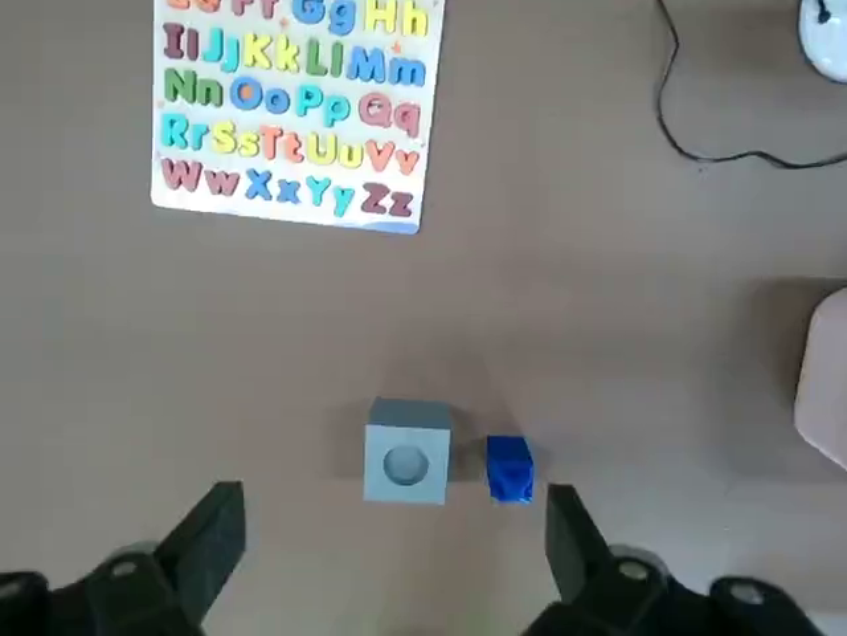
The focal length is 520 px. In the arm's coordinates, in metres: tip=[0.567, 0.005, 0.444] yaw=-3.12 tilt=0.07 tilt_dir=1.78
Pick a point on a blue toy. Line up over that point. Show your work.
Blue toy: at (510, 471)
Spot straight below the gripper: (420, 295)
Gap right in the picture ≈ 0.099 m
Gap up in the picture ≈ -0.185 m
Picture right, in the arm's axes = (cos(yaw), sin(yaw)) = (cos(-3.12), sin(-3.12)) = (-1.000, -0.022)
Picture up, in the arm's axes = (-sin(yaw), cos(yaw)) = (0.022, -1.000)
Move = gap right × picture right + gap up × picture up = 0.099 × (-1.000, -0.022) + (-0.185) × (0.022, -1.000) = (-0.103, 0.183) m
Target = tip + move = (0.567, 0.005) + (-0.103, 0.183) = (0.464, 0.188) m
Distance to move = √((-0.103)² + 0.183²) = 0.210 m
Lined up to begin with (within 0.02 m)? 0.210 ≥ 0.02, so no
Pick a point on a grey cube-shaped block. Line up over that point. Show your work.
Grey cube-shaped block: at (406, 433)
Spot straight below the gripper: (420, 295)
Gap right in the picture ≈ -0.014 m
Gap up in the picture ≈ -0.139 m
Picture right, in the arm's axes = (cos(yaw), sin(yaw)) = (cos(-3.12), sin(-3.12)) = (-1.000, -0.022)
Picture up, in the arm's axes = (-sin(yaw), cos(yaw)) = (0.022, -1.000)
Move = gap right × picture right + gap up × picture up = -0.014 × (-1.000, -0.022) + (-0.139) × (0.022, -1.000) = (0.011, 0.139) m
Target = tip + move = (0.567, 0.005) + (0.011, 0.139) = (0.578, 0.144) m
Distance to move = √(0.011² + 0.139²) = 0.139 m
Lined up to begin with (within 0.02 m)? 0.139 ≥ 0.02, so no
